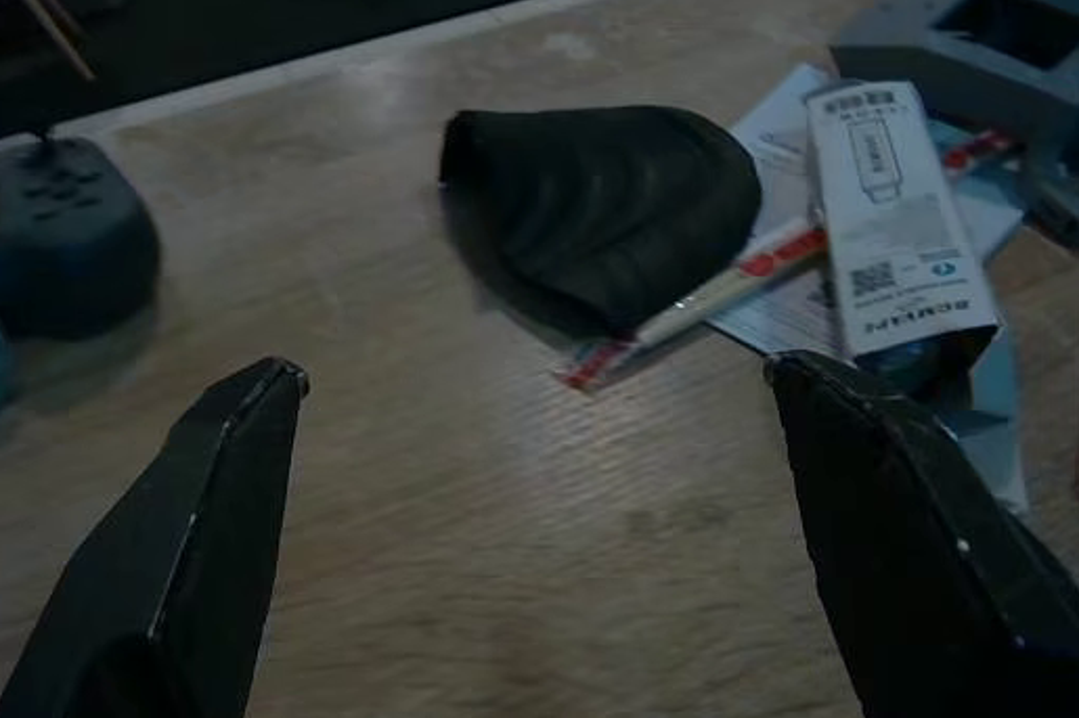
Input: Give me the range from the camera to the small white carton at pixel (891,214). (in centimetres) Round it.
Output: 22cm
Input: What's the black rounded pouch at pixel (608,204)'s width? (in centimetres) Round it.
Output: 10cm
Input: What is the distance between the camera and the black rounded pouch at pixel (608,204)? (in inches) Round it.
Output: 11in
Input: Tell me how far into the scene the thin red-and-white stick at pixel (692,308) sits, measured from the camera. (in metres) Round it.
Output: 0.24m
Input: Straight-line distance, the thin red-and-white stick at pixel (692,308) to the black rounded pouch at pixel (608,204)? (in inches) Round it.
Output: 2in
